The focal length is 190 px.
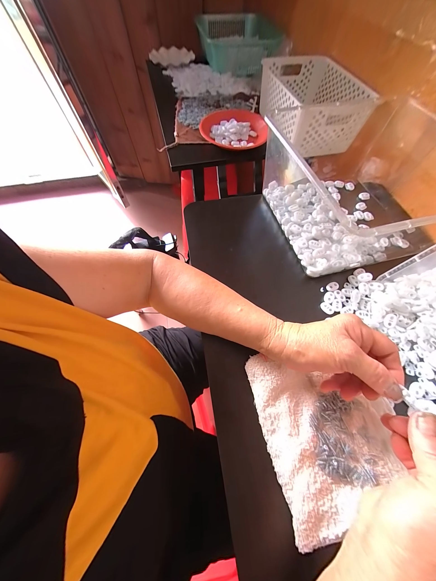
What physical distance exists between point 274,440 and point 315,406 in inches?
2.67

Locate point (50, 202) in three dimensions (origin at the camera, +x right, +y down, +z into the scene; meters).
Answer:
(-1.320, -0.695, 1.493)

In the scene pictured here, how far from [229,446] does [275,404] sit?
0.140 m

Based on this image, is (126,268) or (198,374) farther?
(198,374)

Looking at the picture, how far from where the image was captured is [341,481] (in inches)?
8.42

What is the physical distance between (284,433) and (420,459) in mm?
118

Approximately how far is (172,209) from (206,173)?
3.514 feet

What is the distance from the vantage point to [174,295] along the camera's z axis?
0.268 m

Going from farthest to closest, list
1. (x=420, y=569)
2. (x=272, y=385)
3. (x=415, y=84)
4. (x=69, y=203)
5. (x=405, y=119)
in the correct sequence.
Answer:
(x=69, y=203) > (x=415, y=84) > (x=405, y=119) > (x=272, y=385) > (x=420, y=569)

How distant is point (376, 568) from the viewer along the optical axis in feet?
0.435

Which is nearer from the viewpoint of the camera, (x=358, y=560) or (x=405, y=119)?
(x=358, y=560)

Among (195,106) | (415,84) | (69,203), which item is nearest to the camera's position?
(195,106)

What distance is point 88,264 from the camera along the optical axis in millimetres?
218

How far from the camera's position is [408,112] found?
390 mm

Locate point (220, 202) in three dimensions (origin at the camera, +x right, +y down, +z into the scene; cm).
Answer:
(0.6, -20.5, 44.1)

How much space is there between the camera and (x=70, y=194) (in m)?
1.482

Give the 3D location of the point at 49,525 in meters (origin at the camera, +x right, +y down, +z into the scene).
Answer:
(-0.118, 0.164, 0.133)

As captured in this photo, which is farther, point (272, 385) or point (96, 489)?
point (272, 385)

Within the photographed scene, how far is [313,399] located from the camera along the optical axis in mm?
248

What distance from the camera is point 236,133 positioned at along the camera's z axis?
545 millimetres

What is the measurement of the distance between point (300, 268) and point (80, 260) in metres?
0.351

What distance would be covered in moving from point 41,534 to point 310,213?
21.59 inches

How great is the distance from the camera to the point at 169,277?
0.273 m
